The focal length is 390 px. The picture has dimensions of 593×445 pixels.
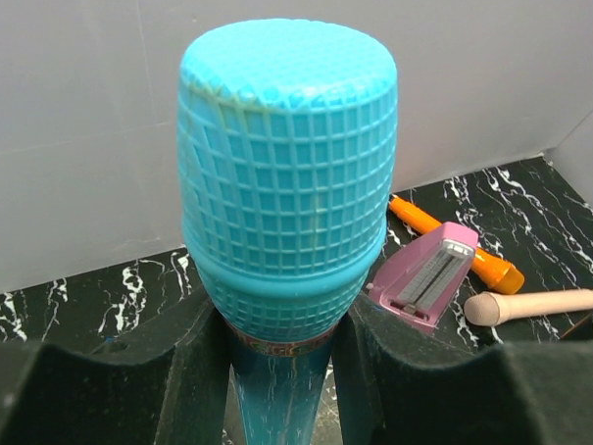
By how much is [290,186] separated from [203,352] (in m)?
0.04

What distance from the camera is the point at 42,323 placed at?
0.49 metres

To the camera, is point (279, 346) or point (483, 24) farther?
point (483, 24)

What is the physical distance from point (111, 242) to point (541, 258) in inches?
27.19

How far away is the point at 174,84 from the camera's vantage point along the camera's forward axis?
37.0cm

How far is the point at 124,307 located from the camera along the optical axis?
520 millimetres

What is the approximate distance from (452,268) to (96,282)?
0.47 m

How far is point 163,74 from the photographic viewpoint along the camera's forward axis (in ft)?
1.17

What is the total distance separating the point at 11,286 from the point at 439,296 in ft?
1.84

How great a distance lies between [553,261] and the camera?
0.66 m

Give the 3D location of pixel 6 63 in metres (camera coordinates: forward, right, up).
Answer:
(0.297, -0.230, 0.126)

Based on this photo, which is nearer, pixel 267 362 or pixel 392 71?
pixel 392 71

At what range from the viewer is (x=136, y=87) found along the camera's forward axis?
1.170 ft

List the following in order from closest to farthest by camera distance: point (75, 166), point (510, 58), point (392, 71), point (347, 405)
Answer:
1. point (392, 71)
2. point (347, 405)
3. point (75, 166)
4. point (510, 58)

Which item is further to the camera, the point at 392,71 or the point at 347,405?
the point at 347,405

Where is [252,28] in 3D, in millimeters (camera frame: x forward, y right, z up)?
(74, -9, 37)

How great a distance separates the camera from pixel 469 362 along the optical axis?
0.133ft

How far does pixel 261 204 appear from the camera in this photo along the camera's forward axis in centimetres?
6.5

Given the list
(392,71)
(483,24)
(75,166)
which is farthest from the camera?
(483,24)

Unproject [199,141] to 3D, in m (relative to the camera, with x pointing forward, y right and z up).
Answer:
(0.063, -0.016, 0.013)

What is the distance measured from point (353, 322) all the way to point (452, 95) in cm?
54.8

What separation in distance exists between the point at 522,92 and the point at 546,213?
0.24 metres

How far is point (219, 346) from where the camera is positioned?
3.95 inches
